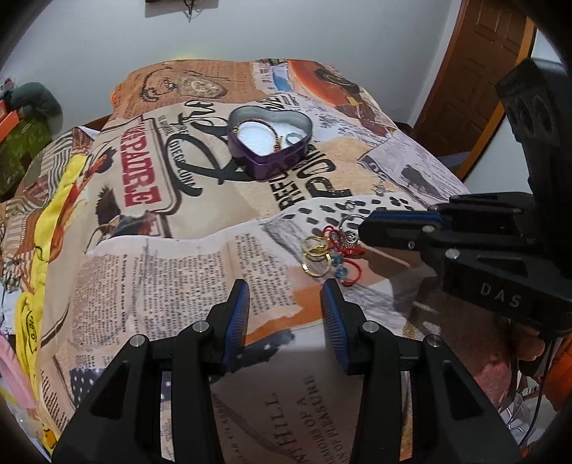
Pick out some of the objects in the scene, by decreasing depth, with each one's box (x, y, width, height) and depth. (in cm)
purple heart-shaped tin: [228, 106, 84, 74]; 21.5 cm
silver ring: [372, 184, 15, 13]; 20.2 cm
gold hoop earring: [301, 235, 29, 22]; 14.6 cm

